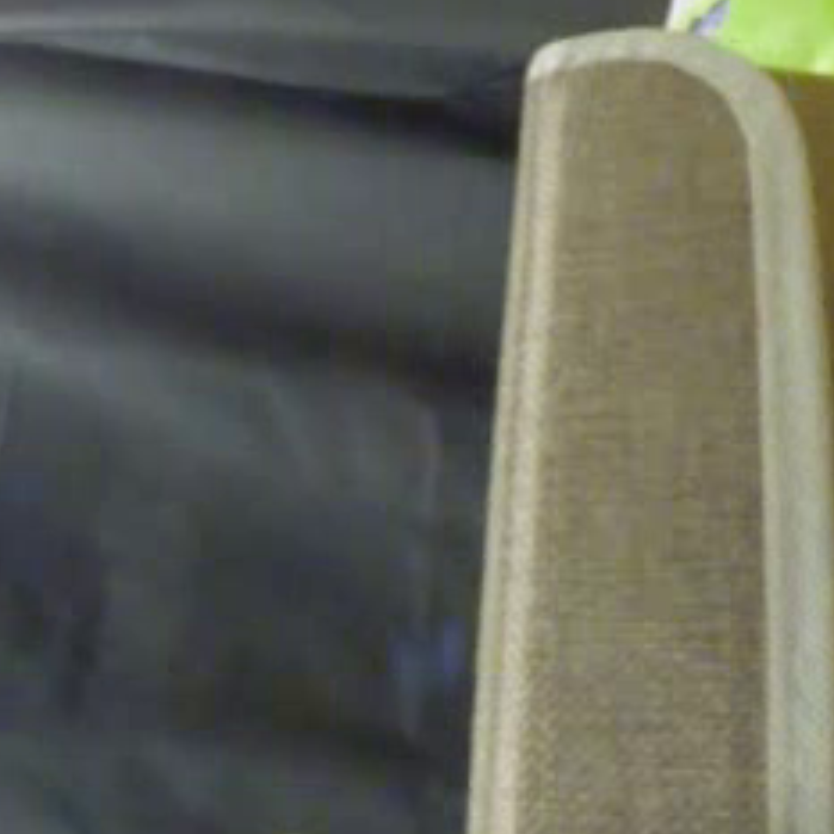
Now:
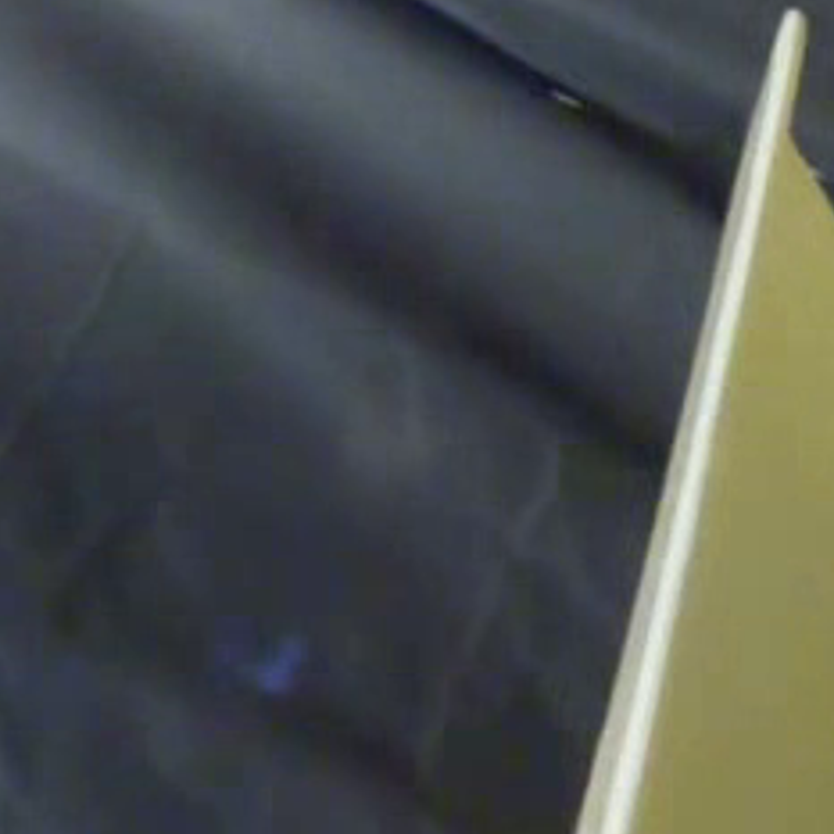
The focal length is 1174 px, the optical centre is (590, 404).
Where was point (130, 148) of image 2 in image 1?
out of view
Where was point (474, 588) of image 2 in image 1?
[405, 572]
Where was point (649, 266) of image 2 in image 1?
[449, 218]
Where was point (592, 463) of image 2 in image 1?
[457, 415]
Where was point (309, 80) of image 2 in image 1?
[97, 173]
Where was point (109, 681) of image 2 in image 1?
[131, 746]
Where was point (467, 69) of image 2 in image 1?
[224, 113]
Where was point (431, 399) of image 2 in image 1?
[304, 416]
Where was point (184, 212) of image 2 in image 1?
[40, 326]
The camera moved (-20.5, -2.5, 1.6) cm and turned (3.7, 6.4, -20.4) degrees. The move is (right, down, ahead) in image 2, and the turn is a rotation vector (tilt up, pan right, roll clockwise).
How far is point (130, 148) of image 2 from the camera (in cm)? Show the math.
Match in image 1: out of view, so can't triangulate
Depth ≈ 85.3 cm
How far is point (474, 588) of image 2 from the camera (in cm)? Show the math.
Match in image 1: (405, 572)
Lens distortion: too large to triangulate
Depth ≈ 83.0 cm
